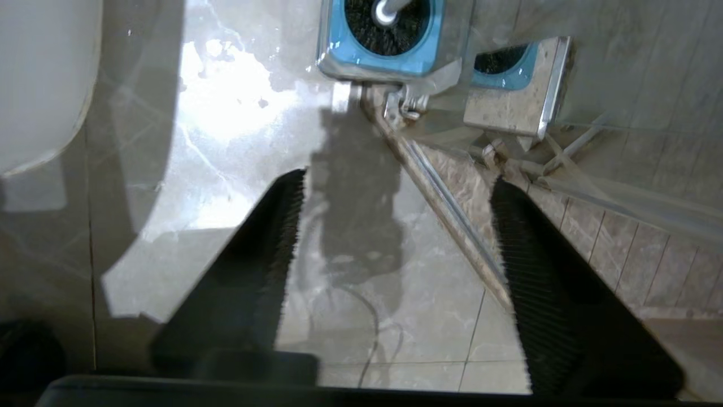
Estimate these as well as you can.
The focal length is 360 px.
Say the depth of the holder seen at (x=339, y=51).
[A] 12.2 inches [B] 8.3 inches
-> [A]
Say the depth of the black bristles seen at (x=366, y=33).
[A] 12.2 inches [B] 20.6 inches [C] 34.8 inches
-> [A]
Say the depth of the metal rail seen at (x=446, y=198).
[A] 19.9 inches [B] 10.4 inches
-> [A]
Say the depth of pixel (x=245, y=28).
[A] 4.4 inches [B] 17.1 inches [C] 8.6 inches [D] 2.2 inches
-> [B]
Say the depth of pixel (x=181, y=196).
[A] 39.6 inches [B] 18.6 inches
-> [B]
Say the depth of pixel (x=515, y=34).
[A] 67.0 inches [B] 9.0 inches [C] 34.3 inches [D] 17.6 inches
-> [B]
